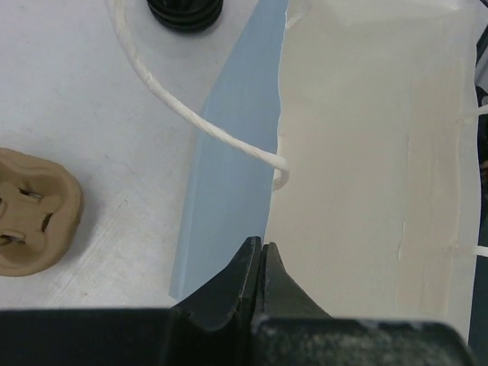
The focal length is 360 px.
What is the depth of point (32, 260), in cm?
30.5
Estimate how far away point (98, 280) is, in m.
0.373
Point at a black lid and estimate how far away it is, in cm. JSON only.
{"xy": [183, 9], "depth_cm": 39.8}
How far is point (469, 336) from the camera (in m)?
0.502
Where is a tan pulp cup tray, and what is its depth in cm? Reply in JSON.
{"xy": [33, 196], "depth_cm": 34.2}
